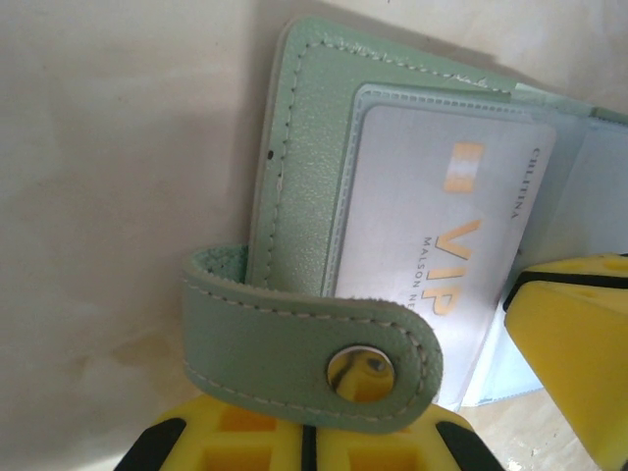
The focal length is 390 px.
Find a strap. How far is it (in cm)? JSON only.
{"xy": [260, 345], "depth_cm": 5.6}
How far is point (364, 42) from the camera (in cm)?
7.1
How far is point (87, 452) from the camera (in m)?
0.08
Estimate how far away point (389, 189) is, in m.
0.08
